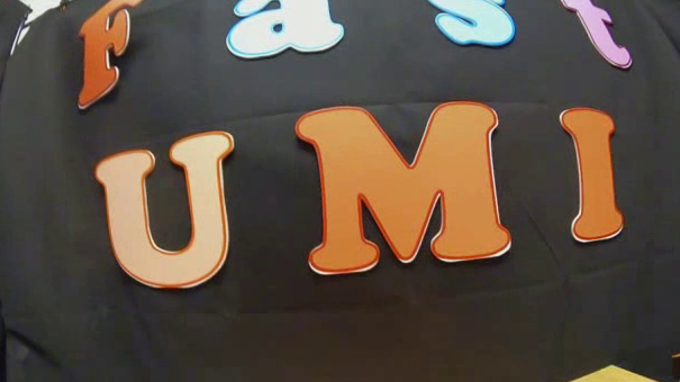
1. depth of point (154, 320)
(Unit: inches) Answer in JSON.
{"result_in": 23.0}
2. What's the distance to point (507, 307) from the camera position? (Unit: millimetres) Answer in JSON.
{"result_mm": 616}
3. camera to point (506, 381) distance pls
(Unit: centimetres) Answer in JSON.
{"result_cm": 59.5}
